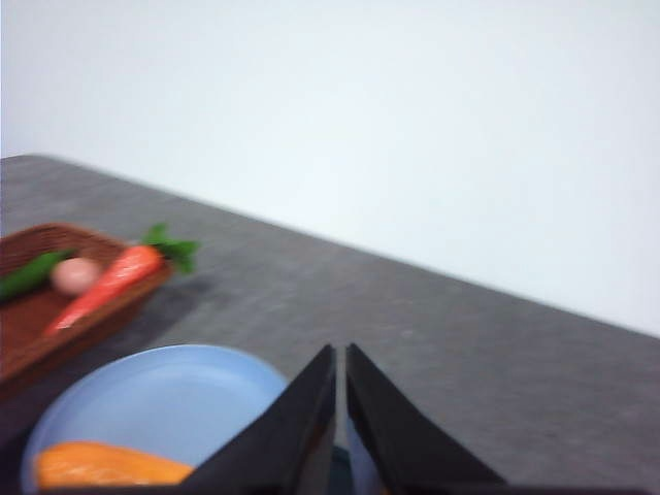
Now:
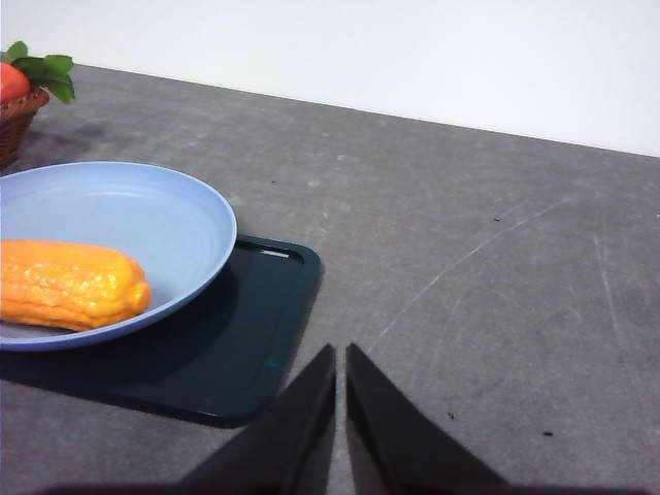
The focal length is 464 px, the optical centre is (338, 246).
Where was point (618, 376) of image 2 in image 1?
out of view
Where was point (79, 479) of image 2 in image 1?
out of view
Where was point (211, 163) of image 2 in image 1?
[293, 331]
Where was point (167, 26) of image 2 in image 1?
[275, 184]
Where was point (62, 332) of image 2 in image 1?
out of view
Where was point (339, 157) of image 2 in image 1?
[406, 332]
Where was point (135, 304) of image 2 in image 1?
out of view
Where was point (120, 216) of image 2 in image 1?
[211, 394]
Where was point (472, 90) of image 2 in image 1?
[543, 270]
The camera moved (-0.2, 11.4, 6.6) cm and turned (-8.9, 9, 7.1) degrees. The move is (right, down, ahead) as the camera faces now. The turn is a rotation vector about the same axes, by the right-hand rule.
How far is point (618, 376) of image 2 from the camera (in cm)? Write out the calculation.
In image 1: out of view, so can't triangulate
Estimated depth ≈ 29.2 cm
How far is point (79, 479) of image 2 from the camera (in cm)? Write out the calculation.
In image 1: out of view, so can't triangulate
Estimated depth ≈ 20.5 cm
